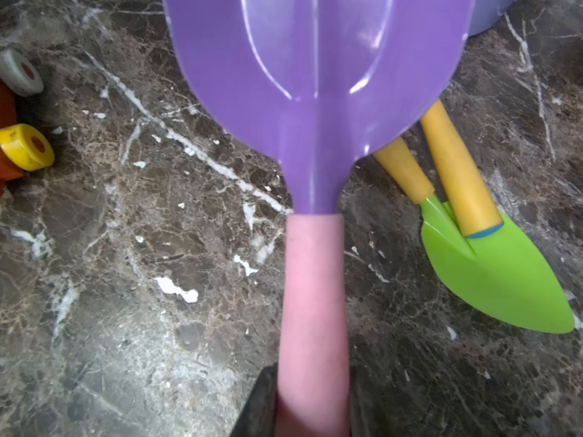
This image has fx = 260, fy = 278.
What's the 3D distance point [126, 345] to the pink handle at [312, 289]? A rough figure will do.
About 15 centimetres, straight-line.
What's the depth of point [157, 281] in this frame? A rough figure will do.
18 centimetres or so.
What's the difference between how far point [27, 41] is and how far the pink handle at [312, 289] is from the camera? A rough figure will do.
Roughly 17 centimetres farther from the camera.
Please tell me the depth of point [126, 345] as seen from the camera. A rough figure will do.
16 centimetres.
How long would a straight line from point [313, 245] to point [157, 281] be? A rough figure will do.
~14 centimetres
